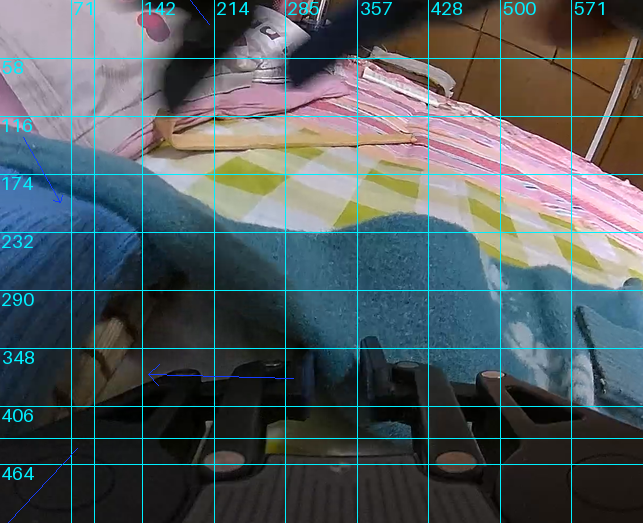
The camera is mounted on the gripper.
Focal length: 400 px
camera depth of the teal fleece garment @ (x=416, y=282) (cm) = 20.0
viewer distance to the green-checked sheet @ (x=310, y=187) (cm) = 32.8
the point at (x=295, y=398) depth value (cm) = 9.4
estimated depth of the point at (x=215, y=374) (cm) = 16.5
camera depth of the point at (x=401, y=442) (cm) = 14.9
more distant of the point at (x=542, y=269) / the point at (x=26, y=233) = point at (x=542, y=269)
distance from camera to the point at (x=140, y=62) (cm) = 28.4
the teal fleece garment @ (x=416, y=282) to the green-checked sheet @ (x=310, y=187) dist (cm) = 15.8
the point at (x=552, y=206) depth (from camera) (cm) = 49.5
